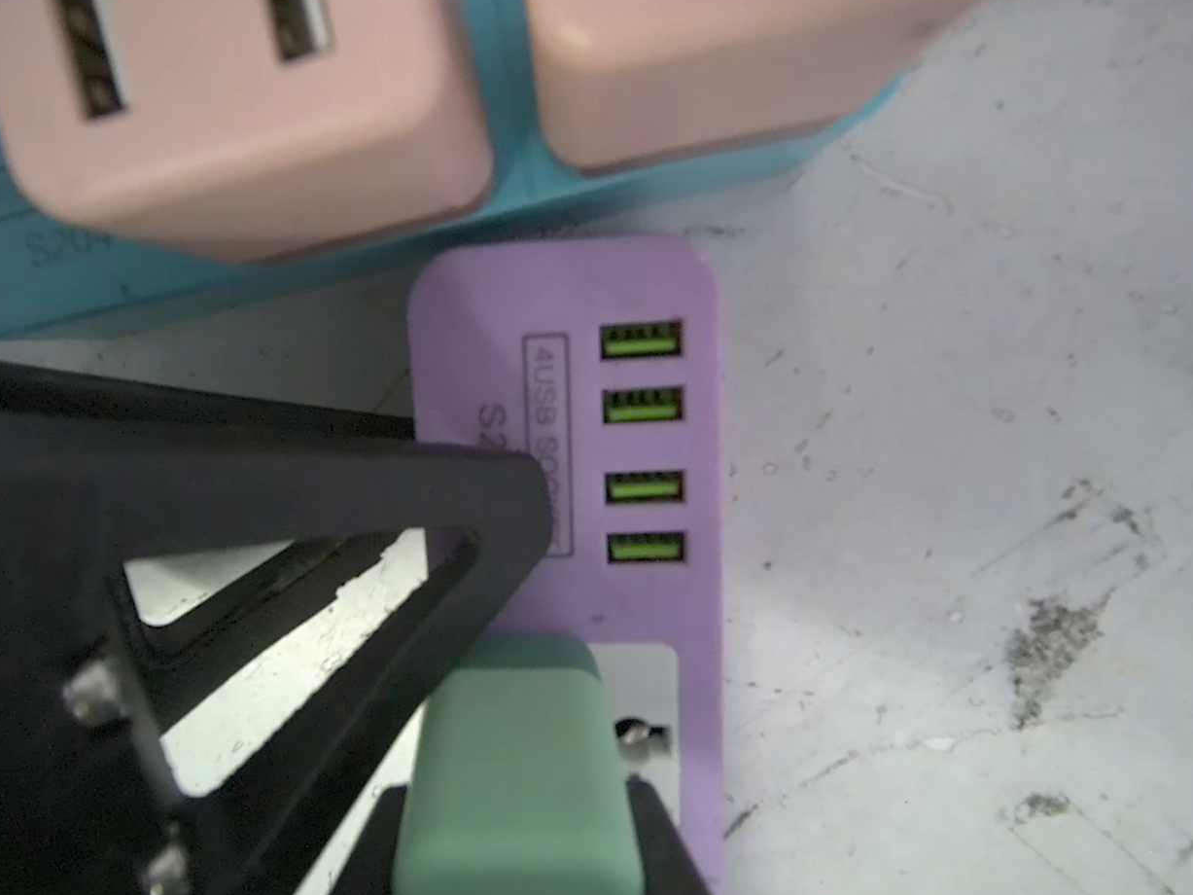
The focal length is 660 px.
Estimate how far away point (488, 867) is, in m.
0.07
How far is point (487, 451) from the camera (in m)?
0.10
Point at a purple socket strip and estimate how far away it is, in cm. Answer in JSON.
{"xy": [512, 309], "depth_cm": 10.7}
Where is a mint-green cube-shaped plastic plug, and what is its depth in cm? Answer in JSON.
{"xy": [518, 877], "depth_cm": 6.7}
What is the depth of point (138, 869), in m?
0.06
